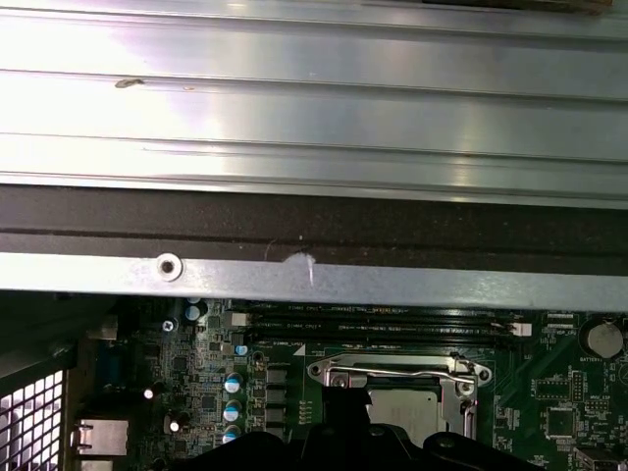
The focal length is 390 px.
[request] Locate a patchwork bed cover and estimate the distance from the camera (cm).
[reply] can't see any patchwork bed cover
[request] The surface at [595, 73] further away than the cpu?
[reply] yes
